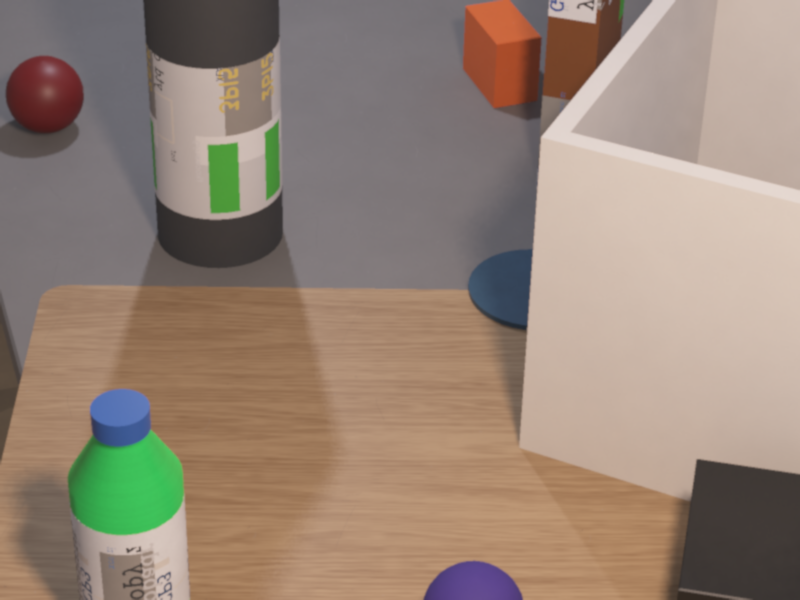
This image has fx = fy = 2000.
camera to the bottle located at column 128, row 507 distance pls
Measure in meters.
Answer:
~1.008 m.
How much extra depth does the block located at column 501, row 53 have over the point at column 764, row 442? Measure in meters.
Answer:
~0.390 m.
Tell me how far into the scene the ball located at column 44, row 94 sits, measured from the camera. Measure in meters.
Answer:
~1.467 m.
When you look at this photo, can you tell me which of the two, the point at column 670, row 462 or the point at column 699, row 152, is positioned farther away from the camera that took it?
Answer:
The point at column 699, row 152.
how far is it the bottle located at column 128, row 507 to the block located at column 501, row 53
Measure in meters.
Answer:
~0.629 m.
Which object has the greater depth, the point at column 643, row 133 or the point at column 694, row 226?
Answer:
The point at column 643, row 133.
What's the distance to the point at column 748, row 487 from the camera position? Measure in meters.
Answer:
~1.079 m.
